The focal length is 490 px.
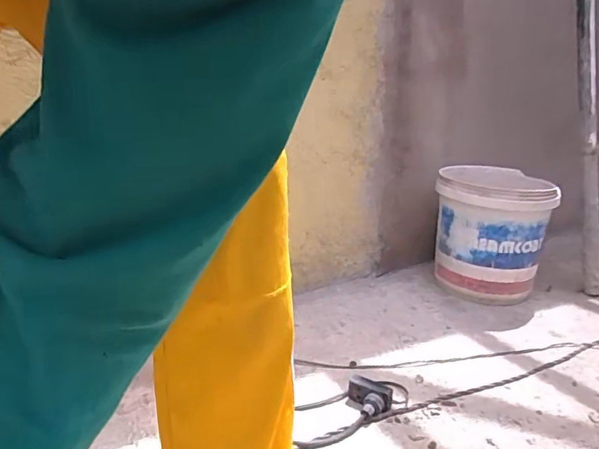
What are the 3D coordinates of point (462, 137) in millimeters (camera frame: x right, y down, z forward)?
(474, -254, 1438)

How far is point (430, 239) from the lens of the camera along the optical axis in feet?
4.82

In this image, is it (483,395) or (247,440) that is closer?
(247,440)

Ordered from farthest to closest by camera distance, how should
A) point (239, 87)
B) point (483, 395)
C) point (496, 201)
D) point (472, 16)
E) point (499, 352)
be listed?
point (472, 16) > point (496, 201) > point (499, 352) > point (483, 395) > point (239, 87)

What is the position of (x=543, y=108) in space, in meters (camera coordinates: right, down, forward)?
(0.820, -0.389, 1.659)

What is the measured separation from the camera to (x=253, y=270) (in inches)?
17.42

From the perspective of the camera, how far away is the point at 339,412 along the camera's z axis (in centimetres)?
88.2

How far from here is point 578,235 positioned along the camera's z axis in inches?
56.59

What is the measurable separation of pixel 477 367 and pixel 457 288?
35.5 cm

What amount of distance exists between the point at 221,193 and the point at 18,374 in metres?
0.12

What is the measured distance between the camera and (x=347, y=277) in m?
1.41

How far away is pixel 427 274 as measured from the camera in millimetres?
1452

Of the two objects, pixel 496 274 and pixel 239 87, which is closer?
pixel 239 87

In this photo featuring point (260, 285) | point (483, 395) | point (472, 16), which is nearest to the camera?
point (260, 285)

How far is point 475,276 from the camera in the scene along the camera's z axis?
129.4 cm

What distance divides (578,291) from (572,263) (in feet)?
0.29

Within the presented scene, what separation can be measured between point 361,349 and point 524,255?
0.51 metres

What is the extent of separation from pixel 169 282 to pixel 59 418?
0.256 feet

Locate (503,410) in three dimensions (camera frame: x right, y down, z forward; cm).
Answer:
(36.8, 33.5, 89.1)

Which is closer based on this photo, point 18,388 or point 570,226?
point 18,388

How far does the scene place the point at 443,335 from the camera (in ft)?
3.80

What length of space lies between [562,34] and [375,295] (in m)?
0.99

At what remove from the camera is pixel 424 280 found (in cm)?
144.6
